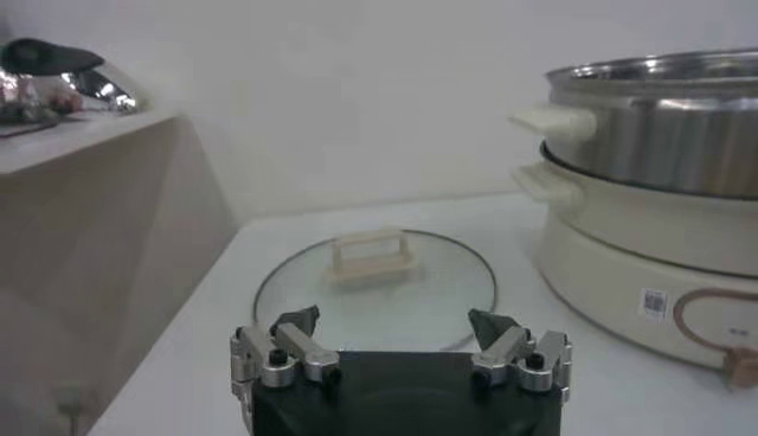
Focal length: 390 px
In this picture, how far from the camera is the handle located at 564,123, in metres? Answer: About 0.304 metres.
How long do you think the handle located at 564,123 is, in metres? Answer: Approximately 0.071 metres.
